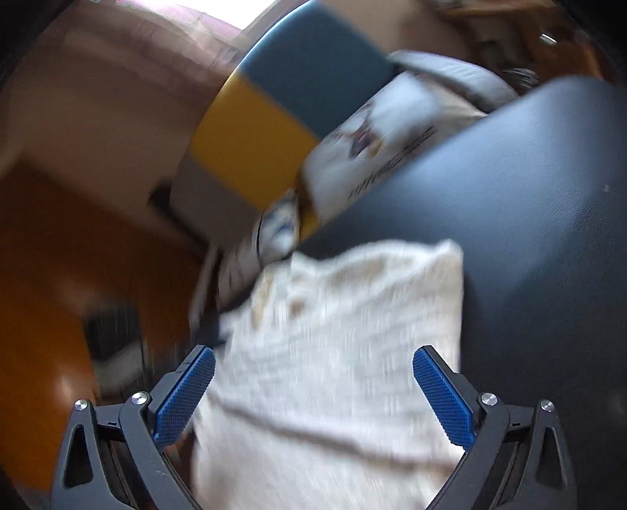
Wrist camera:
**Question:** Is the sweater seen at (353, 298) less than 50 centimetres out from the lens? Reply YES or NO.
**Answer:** YES

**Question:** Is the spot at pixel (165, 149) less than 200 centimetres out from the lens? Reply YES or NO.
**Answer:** YES

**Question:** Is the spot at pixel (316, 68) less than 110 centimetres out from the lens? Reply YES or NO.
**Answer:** YES

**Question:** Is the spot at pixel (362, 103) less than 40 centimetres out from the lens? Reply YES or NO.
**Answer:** NO

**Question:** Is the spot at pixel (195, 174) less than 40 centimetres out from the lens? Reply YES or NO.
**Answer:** NO

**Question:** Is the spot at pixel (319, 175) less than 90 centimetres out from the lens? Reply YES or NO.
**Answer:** YES

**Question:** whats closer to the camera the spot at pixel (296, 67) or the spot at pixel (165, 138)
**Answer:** spot at pixel (296, 67)

